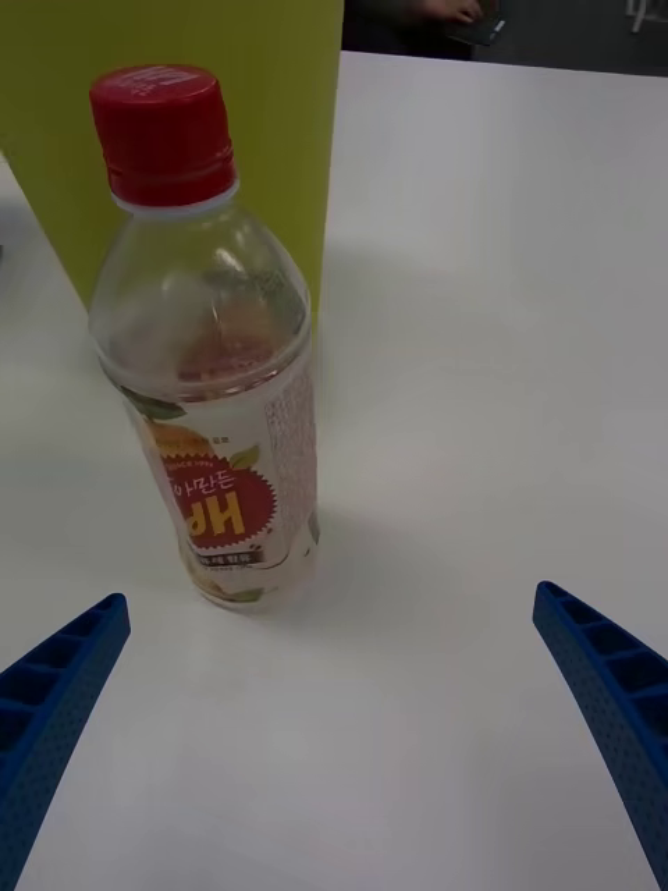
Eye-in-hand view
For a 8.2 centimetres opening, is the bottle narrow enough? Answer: Yep
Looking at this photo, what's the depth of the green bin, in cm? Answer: 24.6
